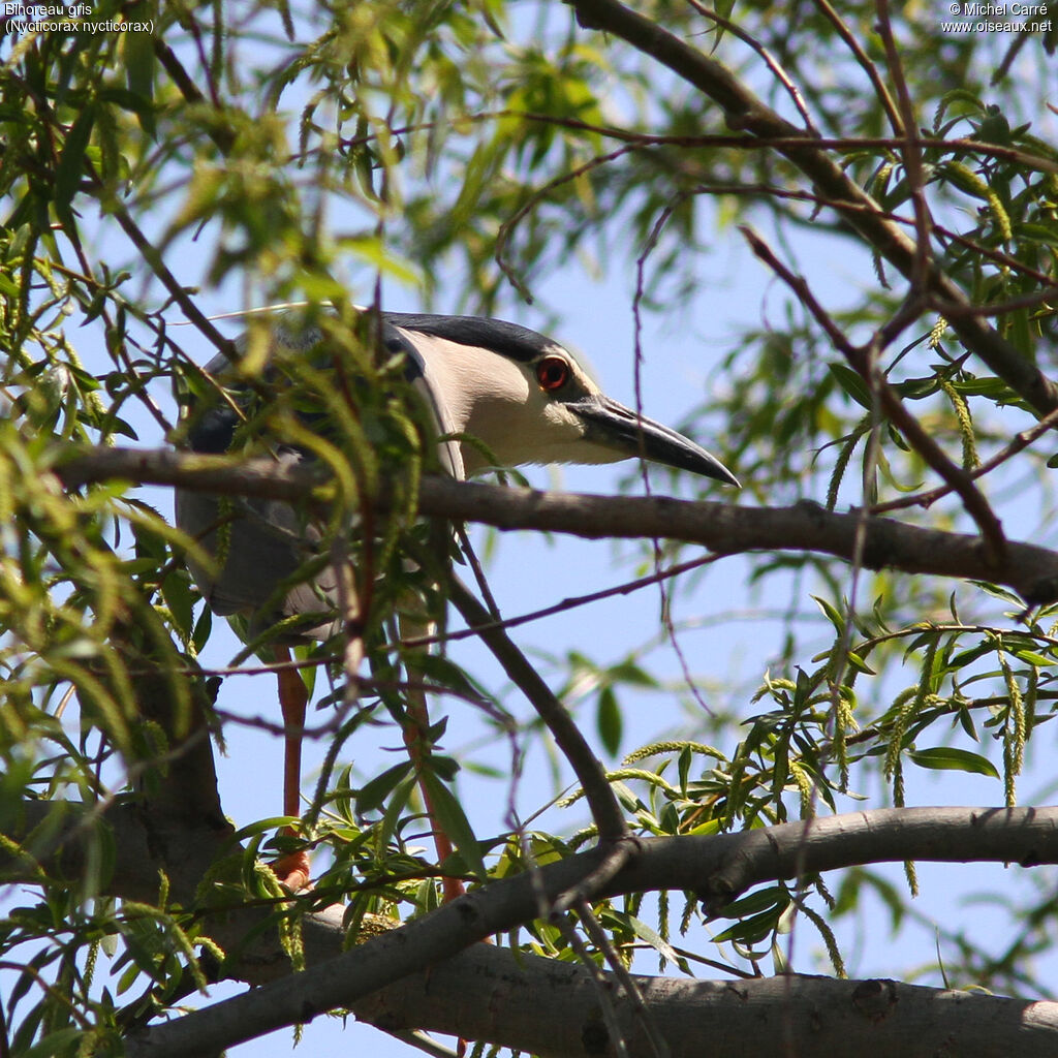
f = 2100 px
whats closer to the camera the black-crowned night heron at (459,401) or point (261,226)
Closer: point (261,226)

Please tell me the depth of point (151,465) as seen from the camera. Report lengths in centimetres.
Approximately 45.1 cm.

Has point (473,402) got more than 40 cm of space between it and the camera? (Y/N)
Y

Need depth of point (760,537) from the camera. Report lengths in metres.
0.481 m from the camera.

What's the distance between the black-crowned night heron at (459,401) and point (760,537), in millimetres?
Straight line: 399 mm.

